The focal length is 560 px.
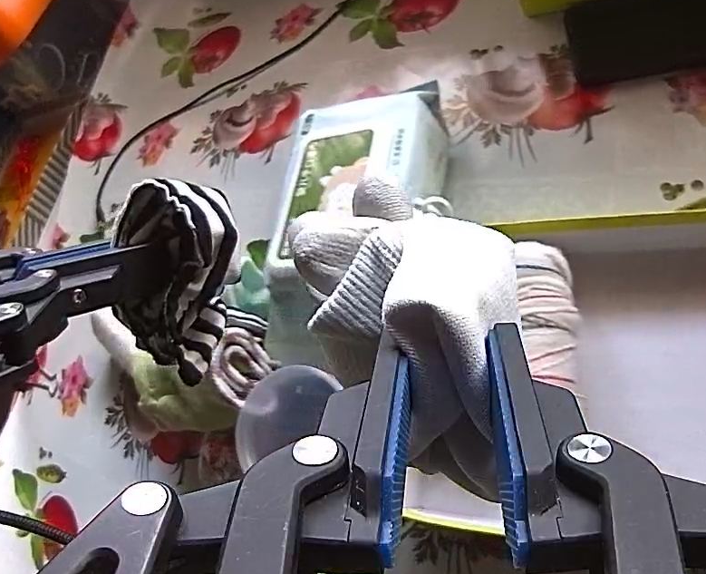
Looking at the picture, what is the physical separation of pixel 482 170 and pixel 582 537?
0.986ft

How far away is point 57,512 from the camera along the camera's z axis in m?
0.43

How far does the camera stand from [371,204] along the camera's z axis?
0.16m

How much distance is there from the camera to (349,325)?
136 mm

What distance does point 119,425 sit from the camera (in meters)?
0.42

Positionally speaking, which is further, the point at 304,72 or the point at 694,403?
the point at 304,72

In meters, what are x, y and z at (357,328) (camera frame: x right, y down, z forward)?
(0.001, 0.010, 0.134)

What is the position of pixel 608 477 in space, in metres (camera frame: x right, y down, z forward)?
(0.035, 0.028, 0.070)

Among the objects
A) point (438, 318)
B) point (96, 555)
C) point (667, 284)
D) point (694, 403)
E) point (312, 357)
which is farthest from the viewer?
point (312, 357)

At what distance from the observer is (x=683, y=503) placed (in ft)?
0.22

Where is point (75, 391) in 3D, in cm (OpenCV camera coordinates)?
(-25.6, 10.3, 46.4)

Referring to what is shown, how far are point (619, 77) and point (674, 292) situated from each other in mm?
151

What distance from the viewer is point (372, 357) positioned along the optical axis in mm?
134

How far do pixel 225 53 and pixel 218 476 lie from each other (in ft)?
1.39

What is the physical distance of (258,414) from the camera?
0.931 ft

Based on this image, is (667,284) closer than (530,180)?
Yes

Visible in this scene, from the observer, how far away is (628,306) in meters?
0.26

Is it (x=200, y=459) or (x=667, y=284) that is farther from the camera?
(x=200, y=459)

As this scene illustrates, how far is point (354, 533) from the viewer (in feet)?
0.24

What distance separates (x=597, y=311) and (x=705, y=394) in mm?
73

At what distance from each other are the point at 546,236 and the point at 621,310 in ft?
0.18

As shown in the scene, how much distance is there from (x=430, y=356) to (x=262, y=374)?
0.21 metres

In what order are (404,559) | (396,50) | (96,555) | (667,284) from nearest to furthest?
(96,555) → (667,284) → (404,559) → (396,50)
